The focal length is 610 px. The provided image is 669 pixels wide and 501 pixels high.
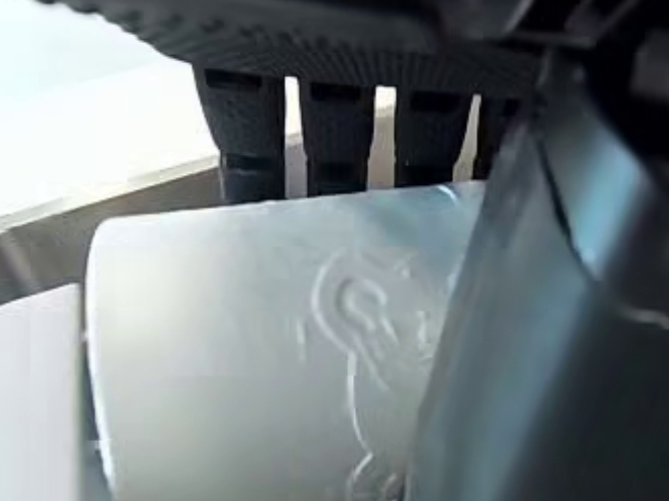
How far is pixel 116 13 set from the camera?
2.82 inches

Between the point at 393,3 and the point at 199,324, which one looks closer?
the point at 393,3

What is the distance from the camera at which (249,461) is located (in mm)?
86

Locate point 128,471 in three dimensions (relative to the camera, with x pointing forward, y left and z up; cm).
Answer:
(8.6, 2.6, -2.8)

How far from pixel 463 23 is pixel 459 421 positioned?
0.039 metres

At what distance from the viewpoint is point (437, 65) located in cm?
7.9

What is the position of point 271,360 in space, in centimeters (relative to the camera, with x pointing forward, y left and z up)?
(8.8, 0.8, -1.5)

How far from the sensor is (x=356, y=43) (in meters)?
0.070

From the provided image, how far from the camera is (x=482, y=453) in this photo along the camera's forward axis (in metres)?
0.059

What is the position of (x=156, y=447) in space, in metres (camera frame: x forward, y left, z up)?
(0.087, 0.023, -0.026)

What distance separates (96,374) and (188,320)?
1.3 cm

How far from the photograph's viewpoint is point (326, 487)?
0.085 meters

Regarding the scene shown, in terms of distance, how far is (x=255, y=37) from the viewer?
8.0 centimetres

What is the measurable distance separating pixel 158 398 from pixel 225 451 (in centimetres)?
1.1

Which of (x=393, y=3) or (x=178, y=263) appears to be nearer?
(x=393, y=3)

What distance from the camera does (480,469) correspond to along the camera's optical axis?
60 mm

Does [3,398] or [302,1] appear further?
[3,398]

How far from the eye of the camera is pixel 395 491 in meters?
0.084

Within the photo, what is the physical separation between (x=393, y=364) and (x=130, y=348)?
3.6cm

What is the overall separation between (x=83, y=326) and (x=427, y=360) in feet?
0.166
